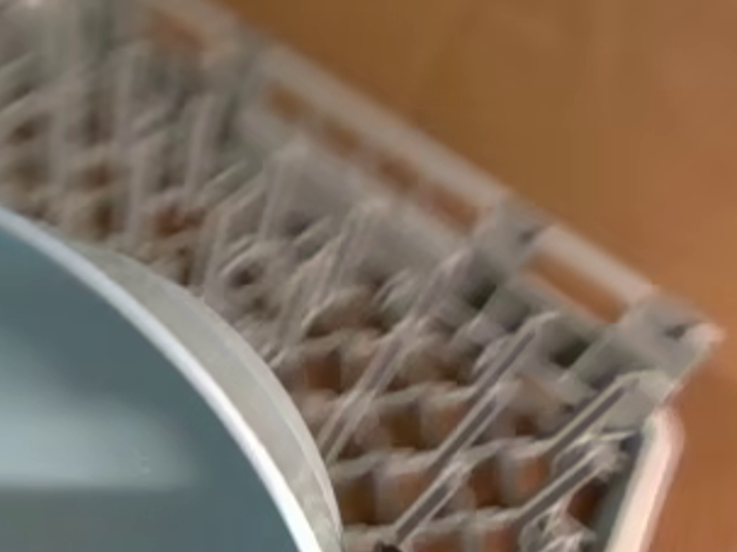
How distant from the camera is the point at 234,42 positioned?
0.465 m

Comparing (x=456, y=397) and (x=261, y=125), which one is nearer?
(x=456, y=397)

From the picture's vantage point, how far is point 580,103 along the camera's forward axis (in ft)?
1.584

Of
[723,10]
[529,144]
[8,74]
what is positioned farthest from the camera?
[529,144]

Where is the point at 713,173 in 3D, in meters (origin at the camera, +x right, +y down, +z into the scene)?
(0.200, -0.059, 0.472)

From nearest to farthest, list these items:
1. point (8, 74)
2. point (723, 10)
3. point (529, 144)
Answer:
1. point (723, 10)
2. point (8, 74)
3. point (529, 144)

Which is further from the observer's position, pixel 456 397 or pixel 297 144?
pixel 297 144

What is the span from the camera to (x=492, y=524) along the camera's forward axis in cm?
40.4

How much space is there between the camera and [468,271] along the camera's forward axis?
0.463 meters

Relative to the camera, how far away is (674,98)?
45.6cm

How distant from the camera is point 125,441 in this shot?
0.132m

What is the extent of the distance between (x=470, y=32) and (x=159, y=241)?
8.84 inches

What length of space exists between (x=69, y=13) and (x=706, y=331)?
41.8 centimetres

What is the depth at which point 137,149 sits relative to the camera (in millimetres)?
480

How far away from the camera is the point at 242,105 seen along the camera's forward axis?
0.478 meters

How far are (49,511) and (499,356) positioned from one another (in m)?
0.349

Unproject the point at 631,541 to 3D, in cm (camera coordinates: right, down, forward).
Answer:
(13.8, 14.0, 41.2)

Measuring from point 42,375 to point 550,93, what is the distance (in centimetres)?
41.1

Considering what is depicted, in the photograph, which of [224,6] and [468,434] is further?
[224,6]

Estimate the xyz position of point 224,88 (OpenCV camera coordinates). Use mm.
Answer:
(-87, -112, 478)

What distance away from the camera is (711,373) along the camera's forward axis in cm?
55.9

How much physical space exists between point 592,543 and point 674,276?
0.198m

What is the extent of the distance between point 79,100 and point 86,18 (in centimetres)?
5.1
